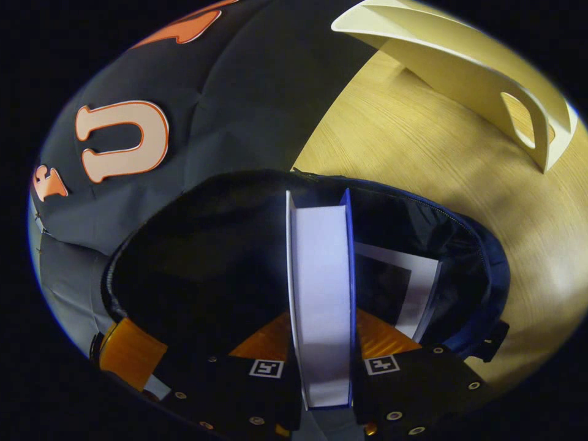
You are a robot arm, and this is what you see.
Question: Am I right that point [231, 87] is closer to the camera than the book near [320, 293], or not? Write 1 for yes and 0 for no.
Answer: 0

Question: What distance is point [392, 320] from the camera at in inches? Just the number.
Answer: 6.7

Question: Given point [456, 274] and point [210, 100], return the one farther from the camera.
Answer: point [210, 100]

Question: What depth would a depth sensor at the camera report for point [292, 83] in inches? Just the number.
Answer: 13.2

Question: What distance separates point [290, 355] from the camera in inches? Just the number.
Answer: 3.1

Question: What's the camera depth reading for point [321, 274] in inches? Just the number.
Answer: 4.2

